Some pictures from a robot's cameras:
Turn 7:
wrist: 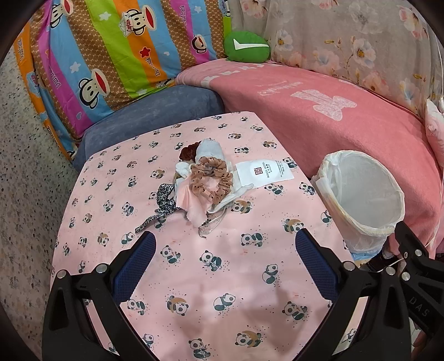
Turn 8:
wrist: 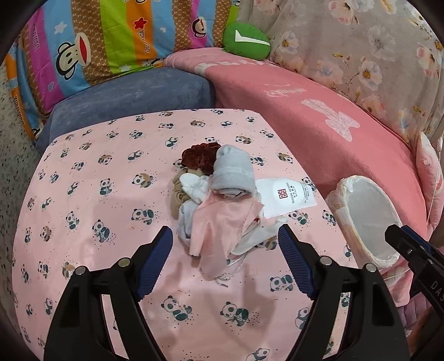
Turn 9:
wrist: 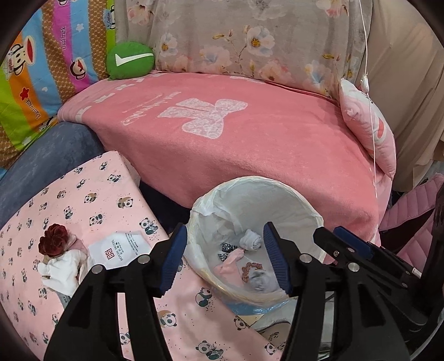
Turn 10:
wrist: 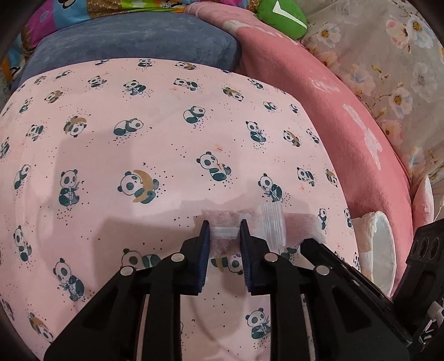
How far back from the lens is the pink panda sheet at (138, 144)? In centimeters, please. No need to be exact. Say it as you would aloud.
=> Fifteen centimetres
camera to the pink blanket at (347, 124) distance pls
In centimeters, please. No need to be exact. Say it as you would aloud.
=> Thirty-three centimetres
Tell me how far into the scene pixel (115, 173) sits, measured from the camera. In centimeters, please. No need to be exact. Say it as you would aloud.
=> Thirteen centimetres
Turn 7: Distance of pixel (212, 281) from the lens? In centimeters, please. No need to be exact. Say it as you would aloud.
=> Twenty-two centimetres
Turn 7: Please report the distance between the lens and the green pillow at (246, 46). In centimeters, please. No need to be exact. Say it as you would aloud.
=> Ninety-five centimetres
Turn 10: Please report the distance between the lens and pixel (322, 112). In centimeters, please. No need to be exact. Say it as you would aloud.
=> Thirty-six centimetres
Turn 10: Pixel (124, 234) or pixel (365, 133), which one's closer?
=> Pixel (124, 234)
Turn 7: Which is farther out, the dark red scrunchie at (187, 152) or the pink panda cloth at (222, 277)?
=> The dark red scrunchie
